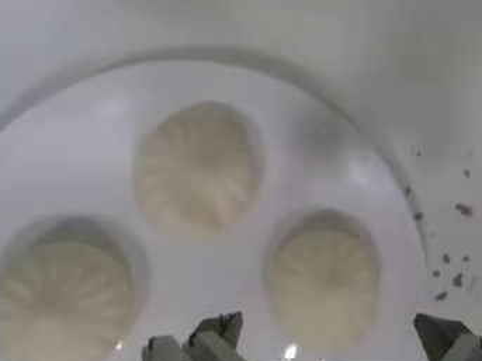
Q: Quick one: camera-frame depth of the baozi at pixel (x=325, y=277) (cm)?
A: ~33.5 centimeters
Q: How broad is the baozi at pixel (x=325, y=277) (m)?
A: ~0.087 meters
